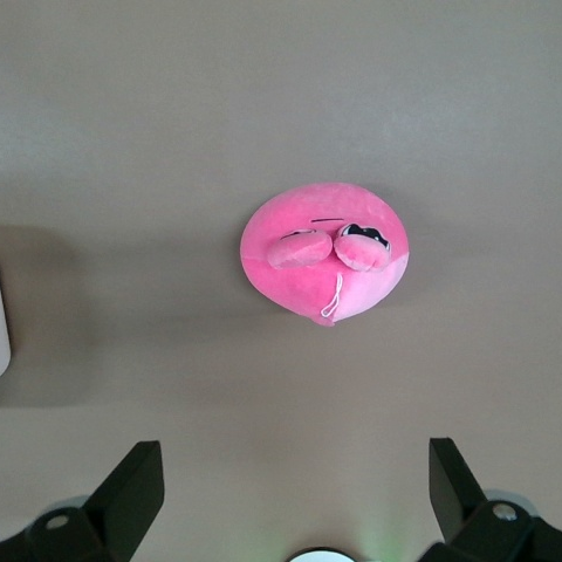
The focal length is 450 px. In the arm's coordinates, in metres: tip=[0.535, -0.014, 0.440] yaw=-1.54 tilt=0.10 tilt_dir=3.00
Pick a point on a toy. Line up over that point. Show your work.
Toy: at (323, 261)
Spot straight below the gripper: (317, 279)
Error right in the image ≈ 0.007 m
Error up in the image ≈ 0.019 m
Image right, in the arm's axes = (cos(yaw), sin(yaw)) = (cos(-1.54), sin(-1.54)) = (0.031, -1.000)
Image up, in the arm's axes = (-sin(yaw), cos(yaw)) = (1.000, 0.031)
Move = error right × image right + error up × image up = 0.007 × (0.031, -1.000) + 0.019 × (1.000, 0.031) = (0.019, -0.006) m
Goal = tip + move = (0.535, -0.014) + (0.019, -0.006) = (0.554, -0.020) m
Length of the move = √(0.019² + (-0.006)²) = 0.01992 m
Lined up to begin with (within 0.02 m)? 0.01992 < 0.02, so yes
